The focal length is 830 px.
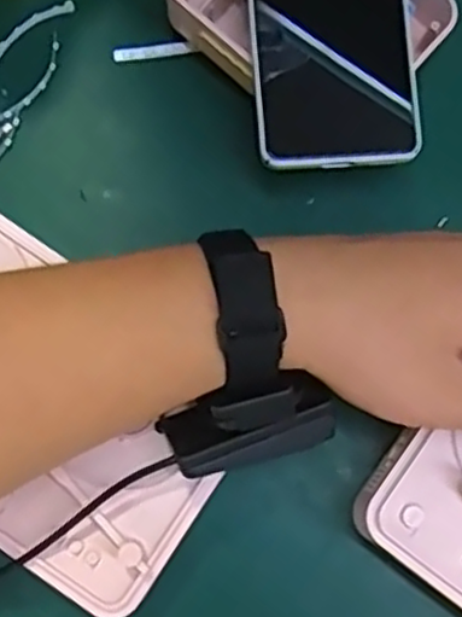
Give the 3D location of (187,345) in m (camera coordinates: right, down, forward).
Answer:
(-0.016, 0.014, 0.317)

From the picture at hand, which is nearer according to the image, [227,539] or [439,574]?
[439,574]

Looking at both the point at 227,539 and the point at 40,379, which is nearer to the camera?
the point at 40,379

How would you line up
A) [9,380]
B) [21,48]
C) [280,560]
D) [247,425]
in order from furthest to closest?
[21,48]
[280,560]
[247,425]
[9,380]

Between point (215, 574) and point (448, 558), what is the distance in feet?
0.371

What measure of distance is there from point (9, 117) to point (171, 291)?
0.607 ft

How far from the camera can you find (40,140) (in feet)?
1.465

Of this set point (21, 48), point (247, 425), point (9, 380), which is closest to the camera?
point (9, 380)

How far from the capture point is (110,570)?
0.370m

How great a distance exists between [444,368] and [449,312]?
24 millimetres

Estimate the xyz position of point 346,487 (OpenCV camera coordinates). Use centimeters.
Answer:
(5.8, 8.9, 41.4)

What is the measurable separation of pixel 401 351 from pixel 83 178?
206 millimetres

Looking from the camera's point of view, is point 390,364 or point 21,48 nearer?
point 390,364

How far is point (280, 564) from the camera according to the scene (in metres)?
0.409

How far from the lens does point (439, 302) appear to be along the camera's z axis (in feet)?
1.092

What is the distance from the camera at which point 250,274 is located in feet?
1.026

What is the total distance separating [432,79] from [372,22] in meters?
0.132

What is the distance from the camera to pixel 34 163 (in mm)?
445

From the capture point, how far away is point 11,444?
0.313 m

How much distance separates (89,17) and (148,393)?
240mm

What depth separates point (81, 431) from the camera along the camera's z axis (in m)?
0.324

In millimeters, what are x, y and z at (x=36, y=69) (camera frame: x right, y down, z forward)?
(-106, -130, 450)

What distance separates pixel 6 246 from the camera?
397 mm
